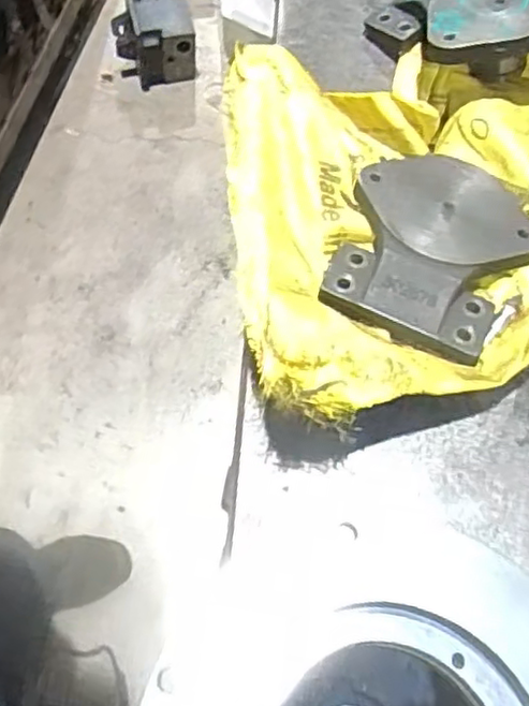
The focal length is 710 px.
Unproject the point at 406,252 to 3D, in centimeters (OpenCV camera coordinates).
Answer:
(12.4, -8.9, 61.9)

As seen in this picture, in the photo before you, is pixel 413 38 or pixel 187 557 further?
pixel 187 557

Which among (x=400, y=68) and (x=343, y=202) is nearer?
(x=343, y=202)

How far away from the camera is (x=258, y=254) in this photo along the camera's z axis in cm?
59.0

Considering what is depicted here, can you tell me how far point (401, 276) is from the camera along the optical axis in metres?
0.611

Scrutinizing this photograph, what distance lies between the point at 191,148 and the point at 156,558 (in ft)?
3.061

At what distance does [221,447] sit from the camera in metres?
1.313

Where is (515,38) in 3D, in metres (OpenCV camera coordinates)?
(0.236, -0.296, 0.642)

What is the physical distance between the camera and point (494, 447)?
23.36 inches

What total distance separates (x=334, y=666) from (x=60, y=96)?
1593mm

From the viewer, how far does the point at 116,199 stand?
1582 mm

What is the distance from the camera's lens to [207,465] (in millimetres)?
1302

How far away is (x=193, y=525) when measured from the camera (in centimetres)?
126.5

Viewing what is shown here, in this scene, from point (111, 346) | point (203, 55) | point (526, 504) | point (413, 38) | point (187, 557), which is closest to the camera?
point (526, 504)

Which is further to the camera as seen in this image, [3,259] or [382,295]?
[3,259]

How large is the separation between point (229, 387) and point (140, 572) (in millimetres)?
359

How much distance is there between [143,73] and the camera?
171.2 cm

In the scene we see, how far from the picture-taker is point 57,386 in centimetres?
138.3

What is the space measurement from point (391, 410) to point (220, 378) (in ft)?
2.657

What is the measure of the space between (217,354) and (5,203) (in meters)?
0.677

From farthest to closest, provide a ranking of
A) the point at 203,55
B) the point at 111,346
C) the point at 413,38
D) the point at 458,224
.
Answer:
the point at 203,55 → the point at 111,346 → the point at 413,38 → the point at 458,224

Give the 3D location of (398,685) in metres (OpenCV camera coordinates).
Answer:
(0.091, 0.223, 0.512)

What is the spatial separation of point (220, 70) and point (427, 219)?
133.7cm
